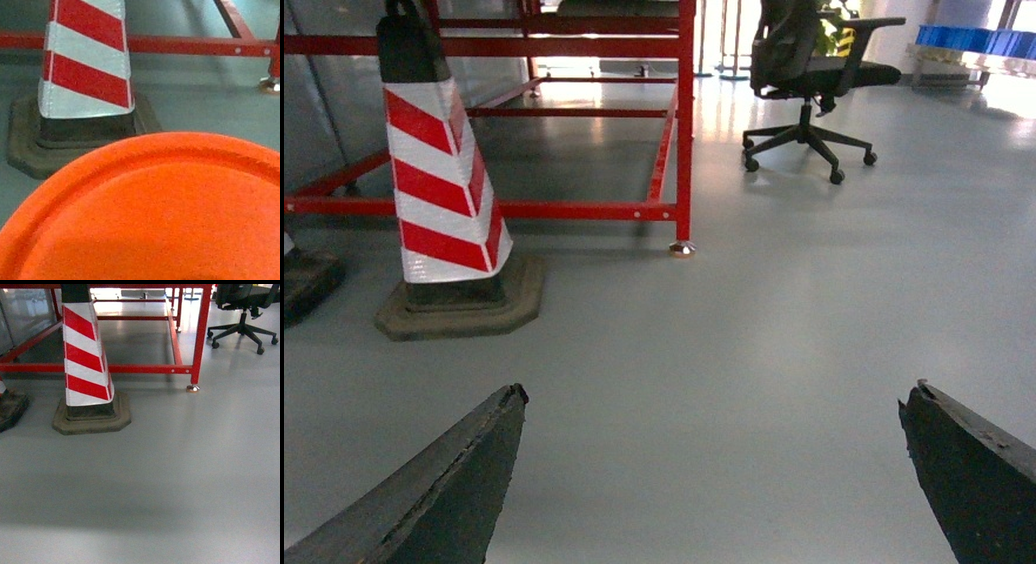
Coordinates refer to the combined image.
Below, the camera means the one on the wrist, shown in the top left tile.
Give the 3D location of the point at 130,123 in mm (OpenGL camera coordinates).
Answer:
(-25, 38, -1085)

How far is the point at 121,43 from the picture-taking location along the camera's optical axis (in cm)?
100.1

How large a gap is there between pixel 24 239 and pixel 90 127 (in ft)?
3.238

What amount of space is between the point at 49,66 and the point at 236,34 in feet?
2.283

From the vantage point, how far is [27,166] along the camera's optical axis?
3.343ft

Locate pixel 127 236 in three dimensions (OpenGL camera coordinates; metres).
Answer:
(-0.003, -0.017, -0.085)

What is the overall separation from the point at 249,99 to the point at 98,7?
60.3 cm

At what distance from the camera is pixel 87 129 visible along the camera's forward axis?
1.066m

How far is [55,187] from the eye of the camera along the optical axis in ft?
0.277

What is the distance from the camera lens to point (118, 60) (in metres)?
1.015

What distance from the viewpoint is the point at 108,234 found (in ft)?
0.277

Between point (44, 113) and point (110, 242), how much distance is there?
3.211ft

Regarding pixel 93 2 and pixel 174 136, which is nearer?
pixel 174 136

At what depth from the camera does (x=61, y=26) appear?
0.958 metres

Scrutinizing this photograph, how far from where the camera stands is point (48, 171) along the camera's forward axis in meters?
1.009
